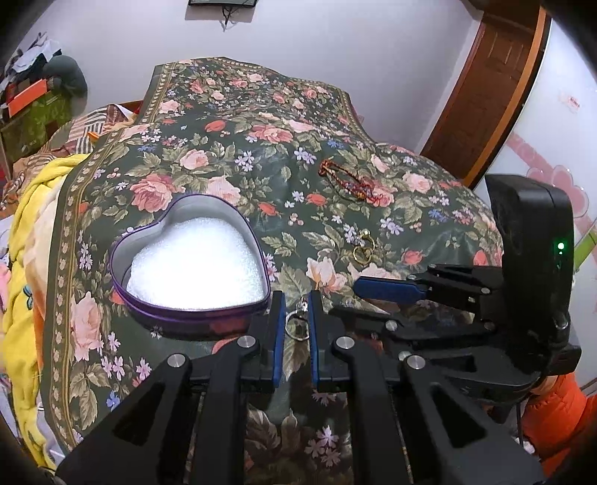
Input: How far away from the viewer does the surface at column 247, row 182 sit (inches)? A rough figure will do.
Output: 9
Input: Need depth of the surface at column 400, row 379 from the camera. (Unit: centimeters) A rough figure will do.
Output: 6
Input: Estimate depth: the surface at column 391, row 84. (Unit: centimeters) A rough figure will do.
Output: 147
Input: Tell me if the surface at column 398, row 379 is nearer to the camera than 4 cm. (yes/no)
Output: no
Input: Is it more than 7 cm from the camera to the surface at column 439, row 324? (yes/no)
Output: yes
